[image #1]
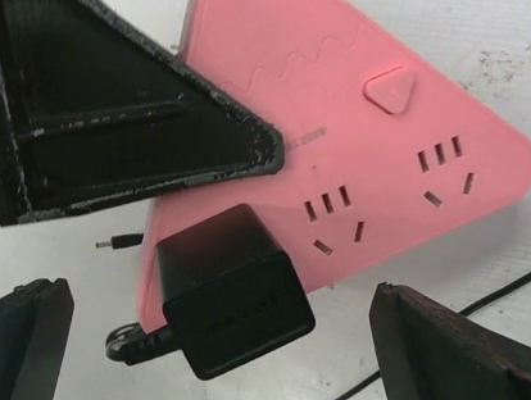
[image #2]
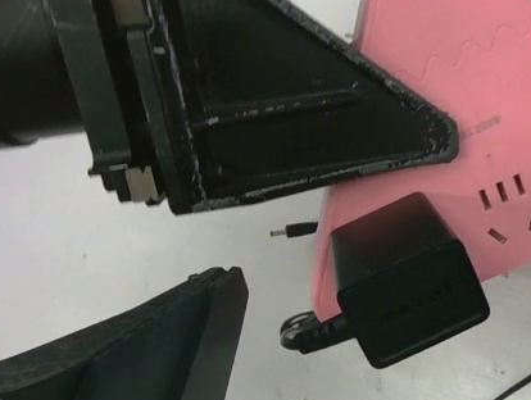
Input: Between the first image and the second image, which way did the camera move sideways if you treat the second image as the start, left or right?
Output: right
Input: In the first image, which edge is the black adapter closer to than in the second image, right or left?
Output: left
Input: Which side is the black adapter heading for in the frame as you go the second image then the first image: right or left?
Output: left
